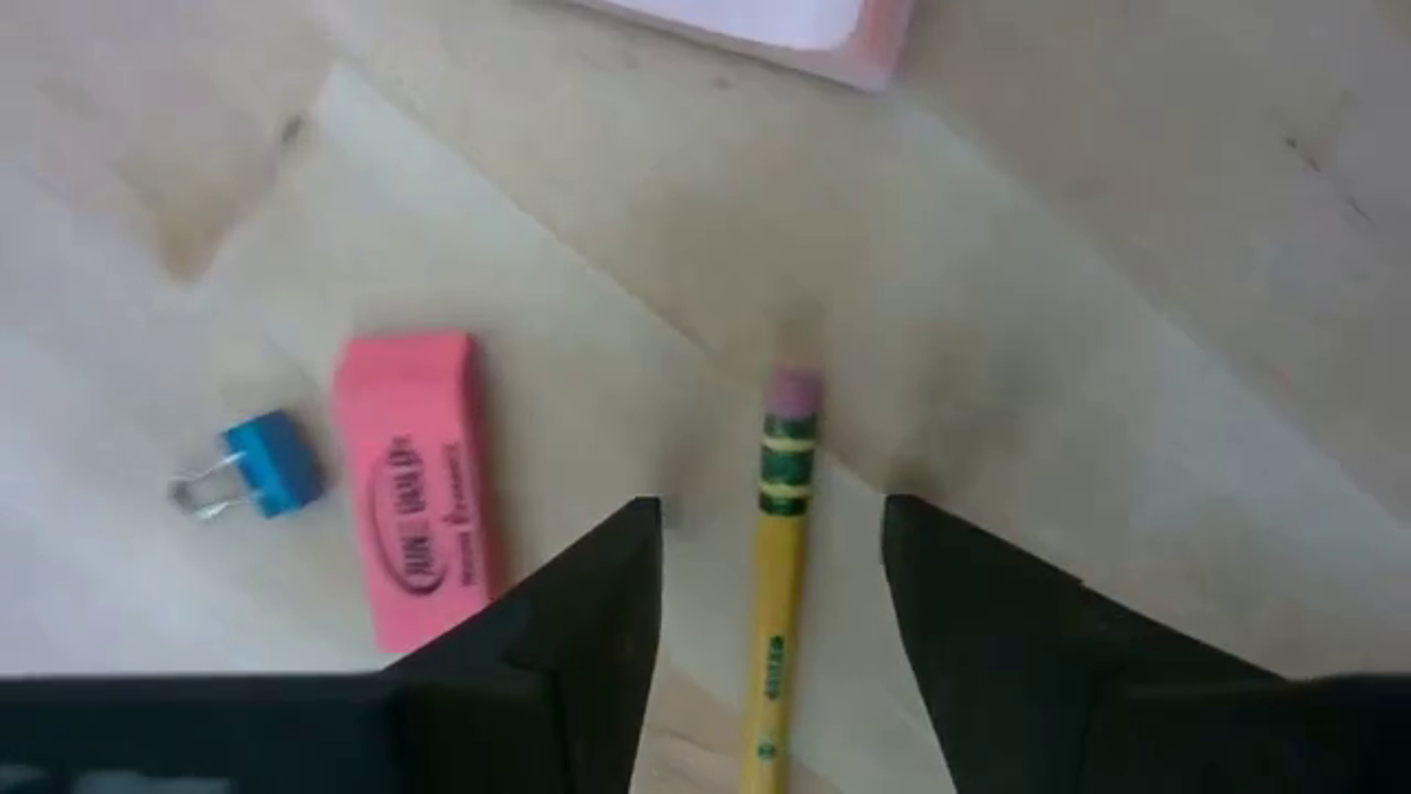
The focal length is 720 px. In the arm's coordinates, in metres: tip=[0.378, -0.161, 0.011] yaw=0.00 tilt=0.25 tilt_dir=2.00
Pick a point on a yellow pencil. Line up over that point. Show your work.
Yellow pencil: at (777, 596)
Where the gripper would land: (777, 528)
Gap right in the image ≈ 0.000 m
Gap up in the image ≈ -0.009 m
Image right, in the arm's axes = (cos(yaw), sin(yaw)) = (cos(0.00), sin(0.00)) = (1.000, 0.000)
Image up, in the arm's axes = (-sin(yaw), cos(yaw)) = (0.000, 1.000)
Move = gap right × image right + gap up × image up = 0.000 × (1.000, 0.000) + (-0.009) × (0.000, 1.000) = (0.000, -0.009) m
Target = tip + move = (0.378, -0.161) + (0.000, -0.009) = (0.378, -0.170) m
Distance to move = √(0.000² + (-0.009)²) = 0.009 m
Lined up before moving (within 0.02 m)? 0.009 < 0.02, so yes
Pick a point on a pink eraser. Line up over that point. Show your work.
Pink eraser: at (408, 514)
Where the gripper would land: (777, 528)
Gap right in the image ≈ -0.054 m
Gap up in the image ≈ 0.003 m
Image right, in the arm's axes = (cos(yaw), sin(yaw)) = (cos(0.00), sin(0.00)) = (1.000, 0.000)
Image up, in the arm's axes = (-sin(yaw), cos(yaw)) = (0.000, 1.000)
Move = gap right × image right + gap up × image up = -0.054 × (1.000, 0.000) + 0.003 × (0.000, 1.000) = (-0.054, 0.003) m
Target = tip + move = (0.378, -0.161) + (-0.054, 0.003) = (0.324, -0.158) m
Distance to move = √((-0.054)² + 0.003²) = 0.054 m
Lined up before moving (within 0.02 m)? 0.054 ≥ 0.02, so no
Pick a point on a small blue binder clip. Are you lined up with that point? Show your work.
Small blue binder clip: at (239, 468)
Where the gripper would land: (777, 528)
Gap right in the image ≈ -0.083 m
Gap up in the image ≈ 0.009 m
Image right, in the arm's axes = (cos(yaw), sin(yaw)) = (cos(0.00), sin(0.00)) = (1.000, 0.000)
Image up, in the arm's axes = (-sin(yaw), cos(yaw)) = (0.000, 1.000)
Move = gap right × image right + gap up × image up = -0.083 × (1.000, 0.000) + 0.009 × (0.000, 1.000) = (-0.083, 0.009) m
Target = tip + move = (0.378, -0.161) + (-0.083, 0.009) = (0.295, -0.152) m
Distance to move = √((-0.083)² + 0.009²) = 0.083 m
Lined up (within 0.02 m)? 0.083 ≥ 0.02, so no
